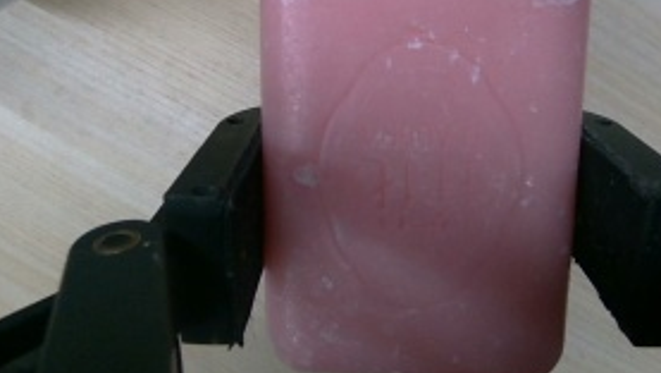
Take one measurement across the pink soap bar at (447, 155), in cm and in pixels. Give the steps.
Physical span ≈ 4.9 cm
Opposite edges: (266, 155), (576, 155)
Span in pixels = 576 − 266 = 310 px
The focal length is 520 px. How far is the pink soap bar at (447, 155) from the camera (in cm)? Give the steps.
Distance = focal length × physical span / span in pixels = 520 × 4.9 / 310 = 8.2 cm
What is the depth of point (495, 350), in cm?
8.4
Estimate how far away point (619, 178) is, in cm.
7.6
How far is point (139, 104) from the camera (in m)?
0.16
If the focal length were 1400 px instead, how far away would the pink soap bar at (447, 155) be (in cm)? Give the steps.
Distance = focal length × physical span / span in pixels = 1400 × 4.9 / 310 = 22.1 cm
